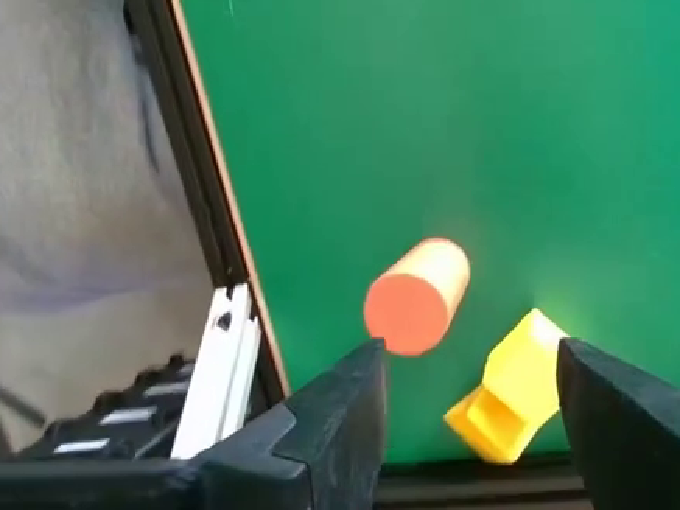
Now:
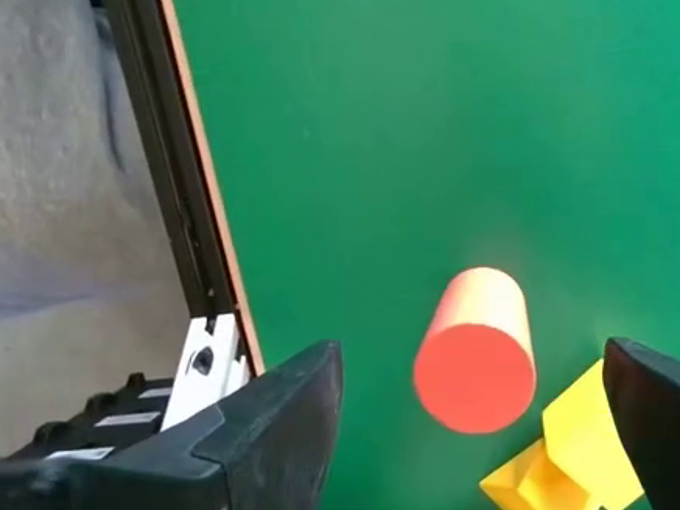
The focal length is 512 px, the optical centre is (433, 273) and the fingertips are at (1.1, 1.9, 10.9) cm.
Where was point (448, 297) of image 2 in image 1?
[403, 260]
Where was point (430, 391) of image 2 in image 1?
[374, 323]
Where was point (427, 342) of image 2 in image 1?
[372, 289]
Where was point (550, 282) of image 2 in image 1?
[492, 250]
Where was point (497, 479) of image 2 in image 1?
[454, 411]
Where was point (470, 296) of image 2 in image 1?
[417, 258]
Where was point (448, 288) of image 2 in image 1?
[409, 255]
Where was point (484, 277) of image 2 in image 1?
[436, 246]
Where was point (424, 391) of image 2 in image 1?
[370, 322]
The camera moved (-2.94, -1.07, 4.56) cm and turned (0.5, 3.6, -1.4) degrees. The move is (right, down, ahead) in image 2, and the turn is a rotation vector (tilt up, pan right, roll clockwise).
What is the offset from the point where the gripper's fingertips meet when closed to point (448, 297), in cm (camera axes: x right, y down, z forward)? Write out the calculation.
Match in image 1: (403, 260)
Lens distortion: small
Without the rotation = (403, 260) rotated by (-0.5, -3.6, 1.4) degrees = (371, 263)
Shift in x = 371 - 448 = -77 px
Pixels from centre = 371 - 433 = -62 px
Depth = (focal length · move right - pixels from centre · move ahead) / shift = (512 · (-2.94) - (-62) · 4.56) / (-77) = (-1505.28 - (-282.72)) / (-77) = -1222.56 / (-77) = 15.9 cm
Right of the camera = (x - centre x) · depth / focal length = (448 - 433) · 15.9 / 512 = 0.5 cm
Down from the camera = (y - centre y) · depth / focal length = (297 - 273) · 15.9 / 512 = 0.7 cm
Offset = (right, down, depth) - fingertips = (0.5, 0.7, 15.9) - (1.1, 1.9, 10.9) = (-0.6, -1.2, 5.0) cm
Between the fingers? no
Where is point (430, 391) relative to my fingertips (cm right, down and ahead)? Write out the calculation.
Match in image 1: (374, 323)
Lens distortion: small
Without the rotation = (374, 323) rotated by (-0.5, -3.6, 1.4) degrees = (340, 326)
Shift in x = 340 - 430 = -90 px
Pixels from centre = 340 - 433 = -93 px
Depth = (focal length · move right - pixels from centre · move ahead) / shift = (512 · (-2.94) - (-93) · 4.56) / (-90) = (-1505.28 - (-424.08)) / (-90) = -1081.2 / (-90) = 12.0 cm
Right of the camera = (x - centre x) · depth / focal length = (430 - 433) · 12.0 / 512 = -0.1 cm
Down from the camera = (y - centre y) · depth / focal length = (391 - 273) · 12.0 / 512 = 2.8 cm
Offset = (right, down, depth) - fingertips = (-0.1, 2.8, 12.0) - (1.1, 1.9, 10.9) = (-1.2, 0.9, 1.1) cm
Between the fingers? maybe
